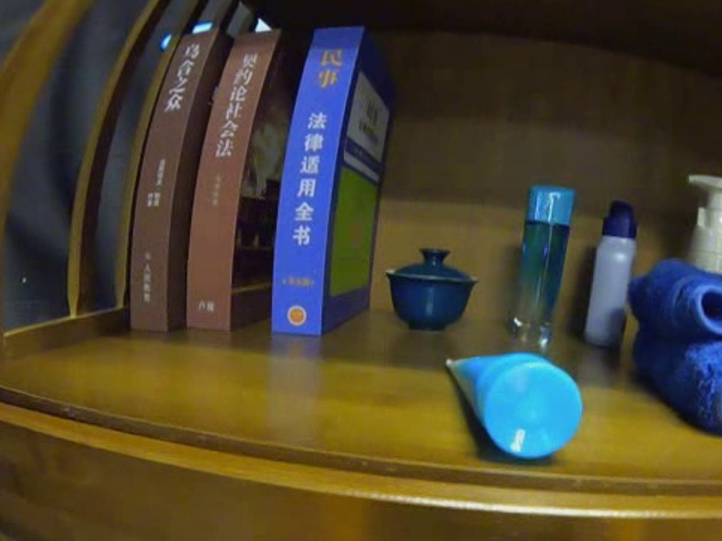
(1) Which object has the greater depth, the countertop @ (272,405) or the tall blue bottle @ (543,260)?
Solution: tall blue bottle
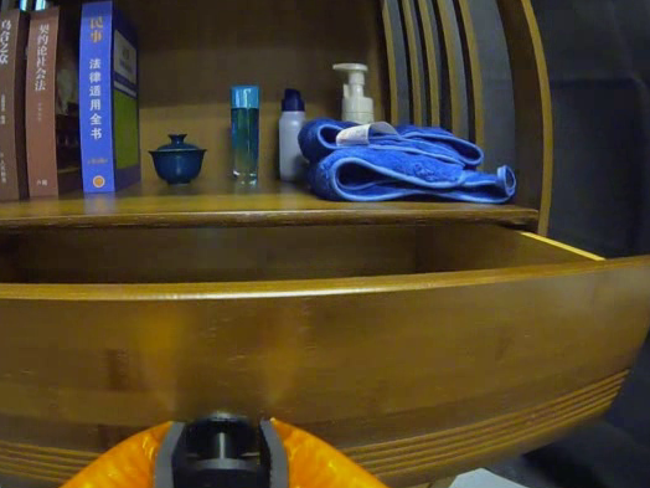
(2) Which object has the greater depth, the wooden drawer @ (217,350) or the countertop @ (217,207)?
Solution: countertop
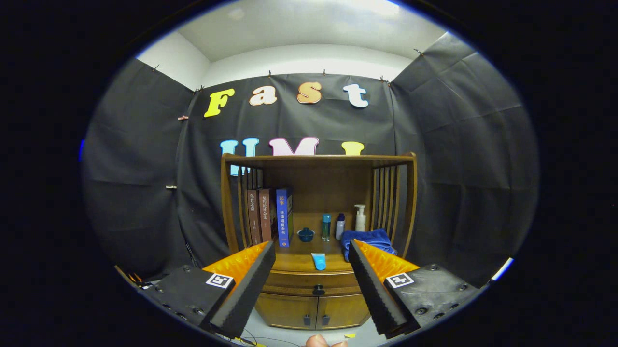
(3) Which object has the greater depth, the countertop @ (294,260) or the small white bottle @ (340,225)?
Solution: small white bottle
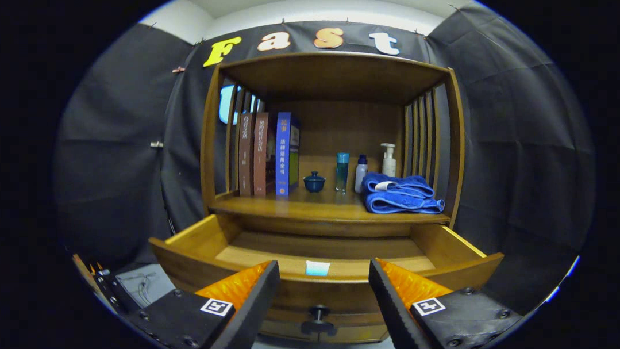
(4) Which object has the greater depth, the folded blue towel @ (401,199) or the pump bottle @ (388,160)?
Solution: pump bottle
